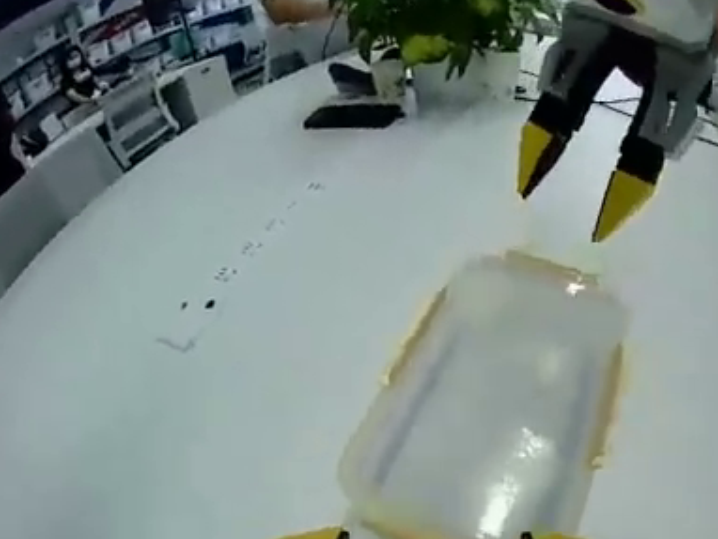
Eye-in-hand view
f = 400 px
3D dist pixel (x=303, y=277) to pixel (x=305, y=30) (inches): 50.6
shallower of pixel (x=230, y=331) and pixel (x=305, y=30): pixel (x=230, y=331)
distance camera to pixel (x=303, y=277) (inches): 14.7
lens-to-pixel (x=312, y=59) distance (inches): 52.0
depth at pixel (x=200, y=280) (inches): 16.0
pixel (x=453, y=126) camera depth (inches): 23.5
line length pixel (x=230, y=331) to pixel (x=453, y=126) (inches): 18.1
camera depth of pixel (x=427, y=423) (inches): 9.4
